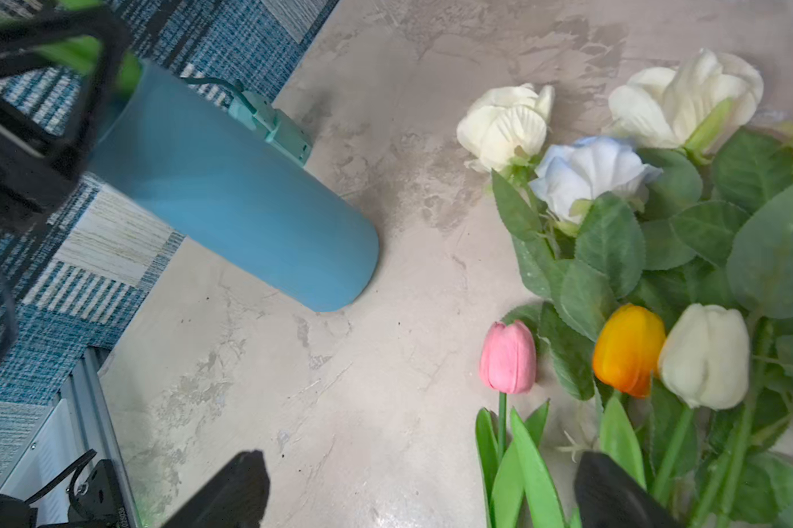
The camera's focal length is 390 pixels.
Operator: If this photo were printed as a transparency, would the blue vase appear on the right or left when viewed face-up?
Robot: left
Operator: From the wrist camera's view, if the gripper slides right, is it moving toward or away from the blue vase?
Robot: away from
